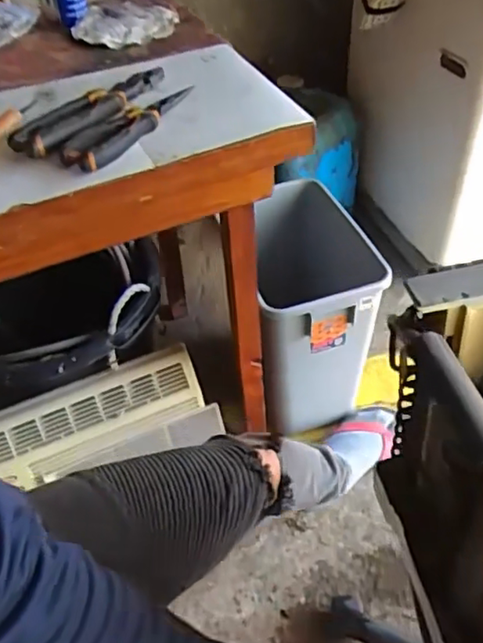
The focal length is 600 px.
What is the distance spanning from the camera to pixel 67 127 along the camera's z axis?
0.641m

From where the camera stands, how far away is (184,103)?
0.700 metres

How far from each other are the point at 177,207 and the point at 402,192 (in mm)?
971

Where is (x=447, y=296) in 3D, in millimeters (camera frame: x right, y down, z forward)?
(148, -19, 439)

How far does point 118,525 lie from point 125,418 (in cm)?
44.4

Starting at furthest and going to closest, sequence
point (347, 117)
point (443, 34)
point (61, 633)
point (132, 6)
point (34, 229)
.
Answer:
point (347, 117) > point (443, 34) > point (132, 6) > point (34, 229) > point (61, 633)

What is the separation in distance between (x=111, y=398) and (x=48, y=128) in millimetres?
519

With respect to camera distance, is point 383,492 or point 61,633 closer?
point 61,633

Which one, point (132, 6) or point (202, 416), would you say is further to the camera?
point (202, 416)

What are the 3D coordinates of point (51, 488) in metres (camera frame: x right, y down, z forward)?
(-0.194, 0.170, 0.612)

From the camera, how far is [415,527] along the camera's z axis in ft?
1.950

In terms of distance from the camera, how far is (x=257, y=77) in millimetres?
739

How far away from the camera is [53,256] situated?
67.6 centimetres

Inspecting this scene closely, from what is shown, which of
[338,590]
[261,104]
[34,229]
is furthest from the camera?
[338,590]

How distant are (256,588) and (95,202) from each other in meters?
0.752

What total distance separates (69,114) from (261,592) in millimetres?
831

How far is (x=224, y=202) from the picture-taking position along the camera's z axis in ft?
2.338

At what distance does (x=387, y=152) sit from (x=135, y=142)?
0.950m

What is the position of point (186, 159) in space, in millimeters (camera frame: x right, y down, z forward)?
(-58, -172, 622)

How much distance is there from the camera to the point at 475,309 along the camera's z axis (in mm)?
433

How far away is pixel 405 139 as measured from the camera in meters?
1.393

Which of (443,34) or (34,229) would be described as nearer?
(34,229)

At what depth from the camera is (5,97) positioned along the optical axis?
29.21 inches
